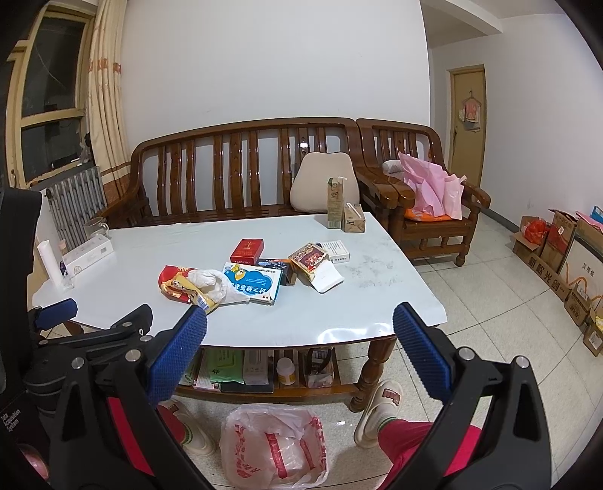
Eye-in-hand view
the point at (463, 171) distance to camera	255 cm.
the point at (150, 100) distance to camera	122 cm.
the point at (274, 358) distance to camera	63 cm.
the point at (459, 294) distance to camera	107 cm.
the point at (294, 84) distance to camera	133 cm.
